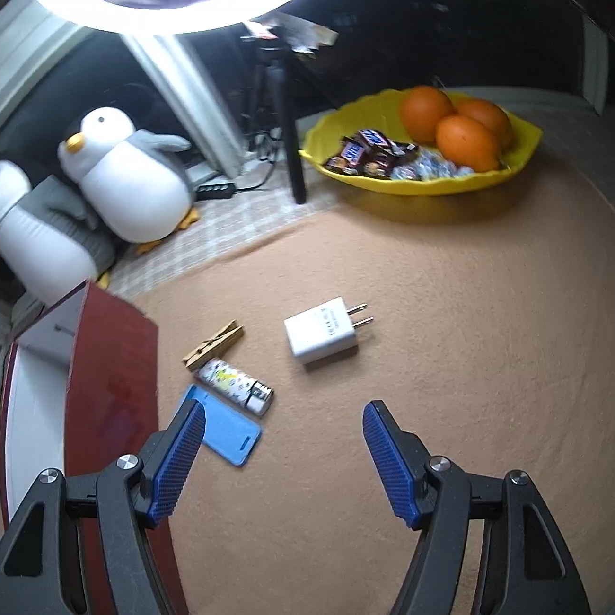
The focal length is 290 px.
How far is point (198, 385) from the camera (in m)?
0.254
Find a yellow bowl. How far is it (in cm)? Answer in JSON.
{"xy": [377, 109], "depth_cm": 29.3}
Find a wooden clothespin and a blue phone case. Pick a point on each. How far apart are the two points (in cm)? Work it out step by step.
Wooden clothespin: at (232, 331), depth ≈ 25.0 cm
Blue phone case: at (232, 434), depth ≈ 22.0 cm
Difference in the image plane ≈ 8.2 cm
Depth difference = 25.0 − 22.0 = 3.0 cm
Straight-line distance = √(difference in the image plane² + depth difference²) = √(8.2² + 3.0²) = 8.7 cm
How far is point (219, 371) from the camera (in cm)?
24.1
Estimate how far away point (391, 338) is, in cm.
21.4
